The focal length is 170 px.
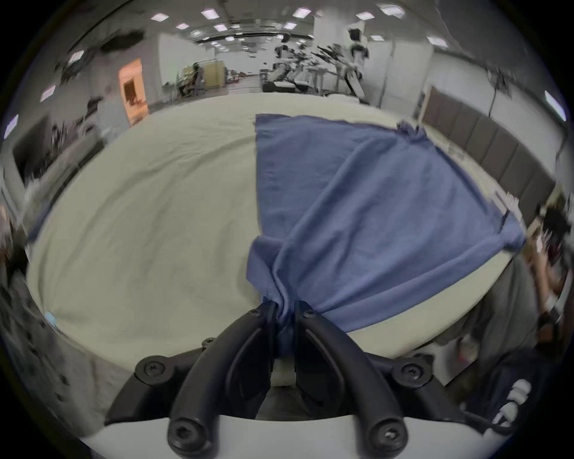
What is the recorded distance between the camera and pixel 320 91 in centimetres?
353.5

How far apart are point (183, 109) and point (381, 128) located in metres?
0.791

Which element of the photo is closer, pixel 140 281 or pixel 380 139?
pixel 140 281

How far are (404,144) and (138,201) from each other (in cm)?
54.9

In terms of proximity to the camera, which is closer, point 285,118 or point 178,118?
point 285,118

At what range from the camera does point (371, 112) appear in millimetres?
612

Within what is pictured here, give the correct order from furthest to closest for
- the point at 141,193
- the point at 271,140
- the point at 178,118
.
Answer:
the point at 178,118 → the point at 271,140 → the point at 141,193

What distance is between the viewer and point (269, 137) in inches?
10.38

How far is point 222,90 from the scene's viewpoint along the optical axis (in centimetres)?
444.3

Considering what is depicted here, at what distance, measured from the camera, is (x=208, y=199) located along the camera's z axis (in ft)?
0.571

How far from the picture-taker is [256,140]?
256 mm

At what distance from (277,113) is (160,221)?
409 millimetres

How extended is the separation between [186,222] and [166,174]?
0.356ft

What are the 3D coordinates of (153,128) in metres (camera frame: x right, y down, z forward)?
(-0.449, -0.341, 0.384)

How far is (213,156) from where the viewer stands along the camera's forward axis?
223 mm

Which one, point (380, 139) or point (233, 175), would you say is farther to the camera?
point (380, 139)

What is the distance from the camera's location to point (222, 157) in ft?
0.729

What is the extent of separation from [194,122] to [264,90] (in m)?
3.622

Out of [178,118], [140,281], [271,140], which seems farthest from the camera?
[178,118]

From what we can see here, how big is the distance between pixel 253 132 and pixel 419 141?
1.594ft

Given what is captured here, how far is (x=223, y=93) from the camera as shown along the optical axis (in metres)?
4.128

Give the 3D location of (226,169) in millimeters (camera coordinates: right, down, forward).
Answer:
(-80, -80, 205)

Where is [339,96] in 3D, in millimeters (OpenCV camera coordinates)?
(775, -1984, 1922)
